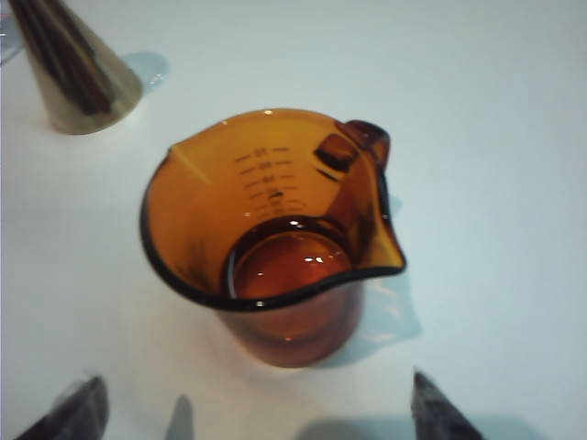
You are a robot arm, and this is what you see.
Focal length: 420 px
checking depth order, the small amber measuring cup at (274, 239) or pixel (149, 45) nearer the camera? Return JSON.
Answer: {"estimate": "small amber measuring cup at (274, 239)"}
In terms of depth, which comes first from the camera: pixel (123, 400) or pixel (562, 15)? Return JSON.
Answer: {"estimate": "pixel (123, 400)"}
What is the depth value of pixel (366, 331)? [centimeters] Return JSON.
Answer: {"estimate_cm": 14.1}
